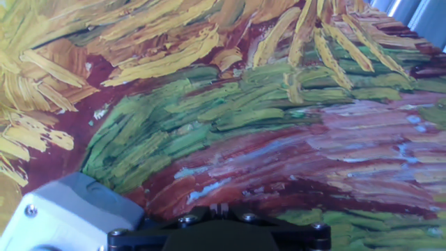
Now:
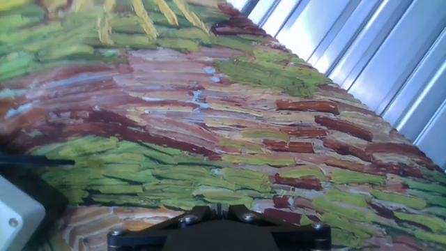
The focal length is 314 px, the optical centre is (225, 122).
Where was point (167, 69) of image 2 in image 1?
[367, 124]
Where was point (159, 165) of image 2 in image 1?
[370, 233]
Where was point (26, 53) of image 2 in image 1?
[201, 123]
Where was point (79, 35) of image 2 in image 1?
[263, 97]
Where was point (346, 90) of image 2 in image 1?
out of view
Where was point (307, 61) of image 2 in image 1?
out of view
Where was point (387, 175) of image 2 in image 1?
out of view
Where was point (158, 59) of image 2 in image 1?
[355, 114]
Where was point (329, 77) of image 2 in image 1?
out of view
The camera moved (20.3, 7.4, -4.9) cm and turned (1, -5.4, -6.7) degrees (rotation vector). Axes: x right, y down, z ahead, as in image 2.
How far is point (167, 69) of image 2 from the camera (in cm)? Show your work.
Same point in image 1: (367, 124)
Lens distortion: small
Without the rotation = (367, 124) rotated by (-1, 5.4, 6.7) degrees = (403, 149)
Shift in x = 403 - 167 = 236 px
Pixels from centre = 403 - 225 = 178 px
Depth = (focal length * move right - pixels from centre * move ahead) / shift = (314 * 20.3 - 178 * (-4.9)) / 236 = (6374.2 - (-872.2)) / 236 = 7246.4 / 236 = 30.7 cm
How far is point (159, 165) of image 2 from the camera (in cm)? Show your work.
Same point in image 1: (370, 233)
Lens distortion: small
Without the rotation = (370, 233) rotated by (-1, 5.4, 6.7) degrees = (393, 264)
Shift in x = 393 - 159 = 234 px
Pixels from centre = 393 - 225 = 168 px
Depth = (focal length * move right - pixels from centre * move ahead) / shift = (314 * 20.3 - 168 * (-4.9)) / 234 = (6374.2 - (-823.2)) / 234 = 7197.4 / 234 = 30.8 cm
